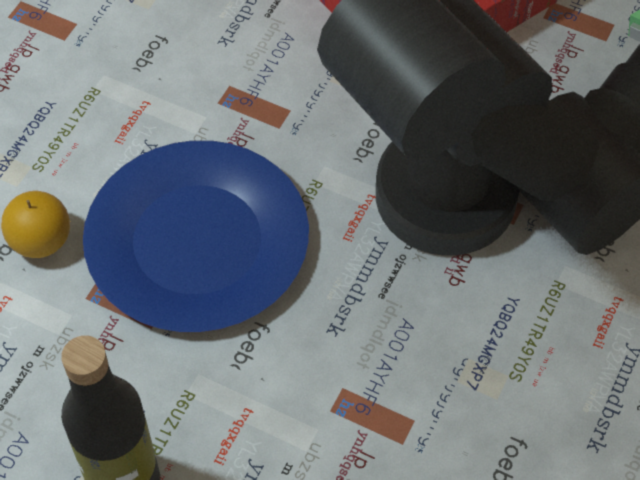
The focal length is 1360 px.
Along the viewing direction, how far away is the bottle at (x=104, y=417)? 0.98 m
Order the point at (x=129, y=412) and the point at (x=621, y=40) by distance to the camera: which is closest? the point at (x=129, y=412)
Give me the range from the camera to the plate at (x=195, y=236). 1.25 m
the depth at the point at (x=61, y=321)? 1.21 m
